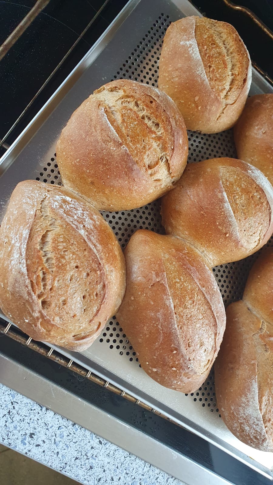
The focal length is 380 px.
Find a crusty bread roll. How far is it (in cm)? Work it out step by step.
Location: (171, 310)
Edge pixels: (153, 232), (188, 391)
Span in pixels = √((188 - 153)² + (391 - 232)²) = 163 px
Physical span ≈ 11.8 cm
Distance = focal length × physical span / span in pixels = 380 × 11.8 / 163 = 27.5 cm
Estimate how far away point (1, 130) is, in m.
0.32
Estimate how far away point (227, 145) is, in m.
0.35
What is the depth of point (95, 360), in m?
0.30
